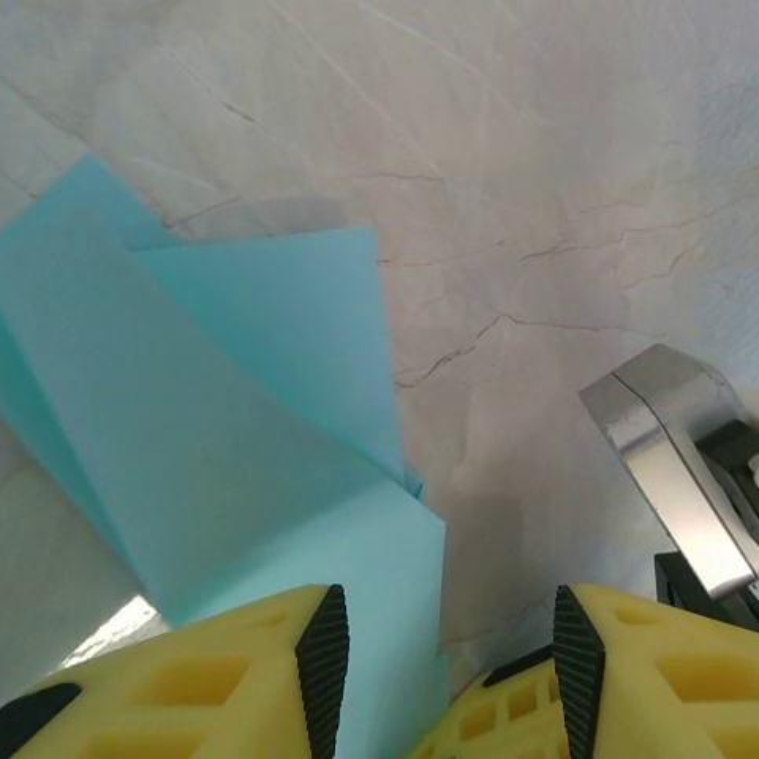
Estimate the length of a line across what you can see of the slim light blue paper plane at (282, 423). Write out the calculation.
True span ≈ 6.1 cm
Edge pixels: (121, 556), (384, 340)
Apparent span = sqrt((384 - 121)^2 + (556 - 340)^2) = 340 px
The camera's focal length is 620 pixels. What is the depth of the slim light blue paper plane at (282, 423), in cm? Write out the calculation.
Distance = focal length * true span / apparent span = 620 * 6.1 / 340 = 11.1 cm
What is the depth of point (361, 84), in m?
0.118
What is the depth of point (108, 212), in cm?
9.0
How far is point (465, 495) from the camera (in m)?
0.153
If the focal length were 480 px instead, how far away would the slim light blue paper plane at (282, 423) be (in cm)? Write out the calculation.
Distance = focal length * true span / apparent span = 480 * 6.1 / 340 = 8.6 cm
